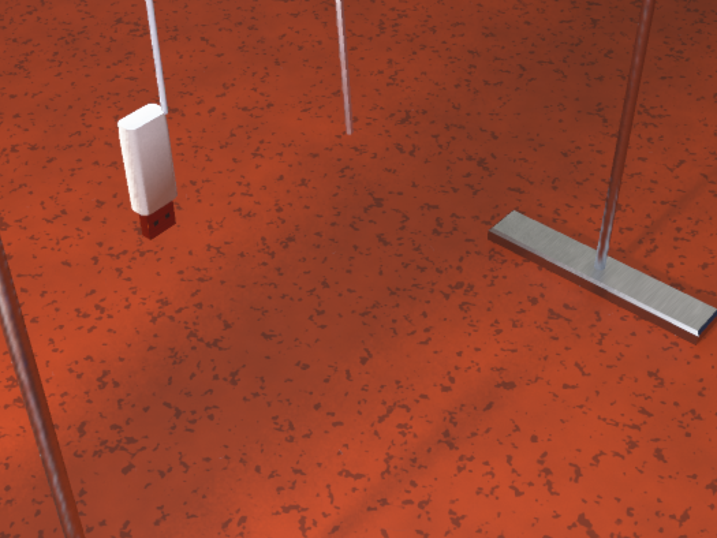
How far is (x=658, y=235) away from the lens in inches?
30.64

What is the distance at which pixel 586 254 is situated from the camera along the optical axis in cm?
74.5

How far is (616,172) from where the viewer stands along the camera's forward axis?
680 mm

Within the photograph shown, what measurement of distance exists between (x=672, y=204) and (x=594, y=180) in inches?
2.33

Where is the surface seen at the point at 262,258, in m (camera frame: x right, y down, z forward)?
(-0.067, -0.007, 0.761)

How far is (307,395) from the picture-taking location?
0.666 m

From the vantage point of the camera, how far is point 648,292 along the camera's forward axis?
716 millimetres

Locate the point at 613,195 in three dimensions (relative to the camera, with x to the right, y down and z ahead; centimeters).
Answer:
(16.0, -4.6, 69.1)

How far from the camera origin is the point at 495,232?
0.765 m

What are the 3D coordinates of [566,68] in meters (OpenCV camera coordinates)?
(0.179, -0.173, 0.947)

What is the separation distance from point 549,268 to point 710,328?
11.0cm

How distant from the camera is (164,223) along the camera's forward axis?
37.5 cm

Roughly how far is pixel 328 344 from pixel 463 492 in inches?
5.45

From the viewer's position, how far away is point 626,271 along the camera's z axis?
2.402 ft

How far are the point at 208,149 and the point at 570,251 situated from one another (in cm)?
29.7

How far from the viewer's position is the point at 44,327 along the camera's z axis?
71.1cm
